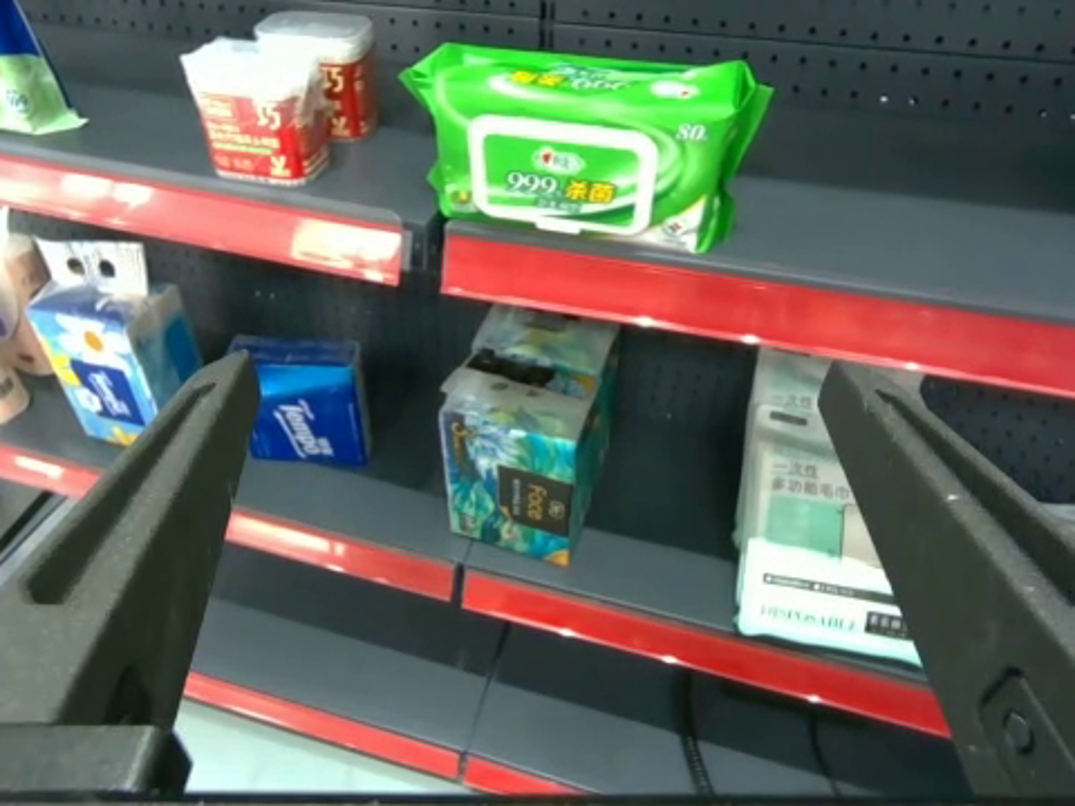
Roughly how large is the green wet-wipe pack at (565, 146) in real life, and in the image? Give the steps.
True span ≈ 18.0 cm
Edge pixels: (438, 138), (739, 159)
Span in the image = √((739 - 438)² + (159 - 138)²) = 302 px
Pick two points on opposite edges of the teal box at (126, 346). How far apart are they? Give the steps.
True span ≈ 14.9 cm
Edge pixels: (58, 379), (185, 319)
Span in the image = √((185 - 58)² + (379 - 319)²) = 140 px
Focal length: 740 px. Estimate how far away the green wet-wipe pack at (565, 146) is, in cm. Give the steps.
Depth = focal length · true span / span in the image = 740 · 18.0 / 302 = 44.1 cm
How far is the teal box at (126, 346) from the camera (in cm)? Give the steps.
Depth = focal length · true span / span in the image = 740 · 14.9 / 140 = 78.8 cm
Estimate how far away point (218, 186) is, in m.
0.518
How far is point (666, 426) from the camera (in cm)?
90.5
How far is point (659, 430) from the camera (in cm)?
89.9
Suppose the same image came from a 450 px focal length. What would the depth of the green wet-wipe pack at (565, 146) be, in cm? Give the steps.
Depth = focal length · true span / span in the image = 450 · 18.0 / 302 = 26.8 cm
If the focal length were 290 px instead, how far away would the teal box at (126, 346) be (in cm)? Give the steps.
Depth = focal length · true span / span in the image = 290 · 14.9 / 140 = 30.9 cm
